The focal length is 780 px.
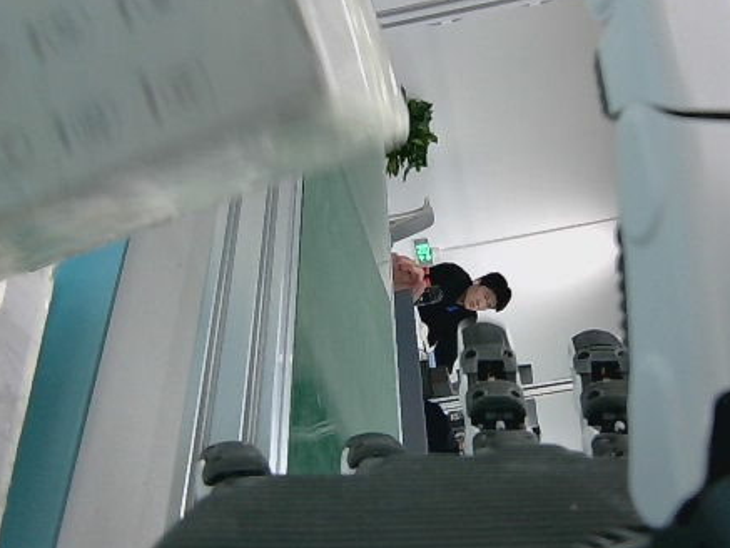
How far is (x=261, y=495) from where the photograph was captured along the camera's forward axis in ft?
0.31

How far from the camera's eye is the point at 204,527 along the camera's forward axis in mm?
91

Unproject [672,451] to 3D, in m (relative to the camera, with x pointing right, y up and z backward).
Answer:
(0.028, -0.016, -0.069)

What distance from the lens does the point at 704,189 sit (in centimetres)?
7.1

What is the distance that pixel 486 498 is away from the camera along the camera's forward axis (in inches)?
3.53

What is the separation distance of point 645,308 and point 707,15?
0.101 feet

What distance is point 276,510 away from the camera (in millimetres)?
92

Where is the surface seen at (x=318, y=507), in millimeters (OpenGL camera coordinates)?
(-5, -27, -91)

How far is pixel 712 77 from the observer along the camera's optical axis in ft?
0.24

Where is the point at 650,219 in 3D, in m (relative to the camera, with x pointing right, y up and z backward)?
(0.028, 0.005, -0.074)

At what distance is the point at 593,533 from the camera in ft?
0.27

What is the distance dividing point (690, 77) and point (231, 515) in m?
0.07

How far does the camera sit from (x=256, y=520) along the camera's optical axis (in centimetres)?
9.0

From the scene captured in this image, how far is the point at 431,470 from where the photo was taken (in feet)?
0.32

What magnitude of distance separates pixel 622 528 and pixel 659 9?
0.06 metres

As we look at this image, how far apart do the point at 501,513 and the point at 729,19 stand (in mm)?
58
